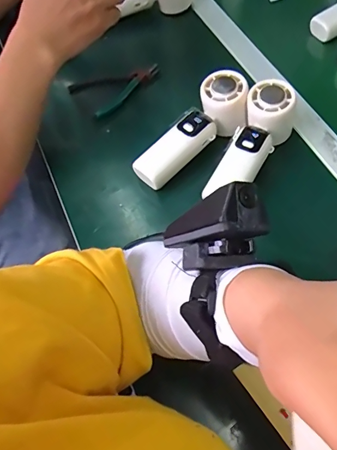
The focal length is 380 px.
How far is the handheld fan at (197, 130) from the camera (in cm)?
46.1
